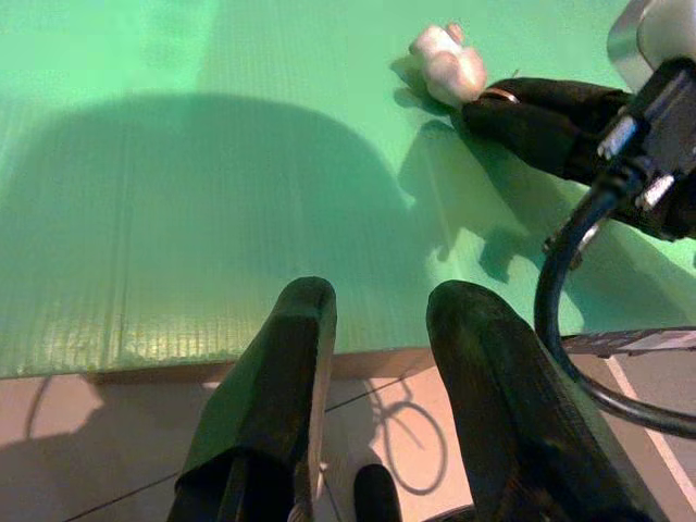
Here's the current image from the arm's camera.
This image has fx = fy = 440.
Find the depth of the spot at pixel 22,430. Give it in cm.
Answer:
59.7
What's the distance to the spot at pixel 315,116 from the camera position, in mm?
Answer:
195
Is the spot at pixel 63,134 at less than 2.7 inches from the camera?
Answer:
No
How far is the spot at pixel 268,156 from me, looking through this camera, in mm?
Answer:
178
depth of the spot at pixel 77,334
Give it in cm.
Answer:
12.9
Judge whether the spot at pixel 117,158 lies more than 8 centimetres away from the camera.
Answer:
Yes
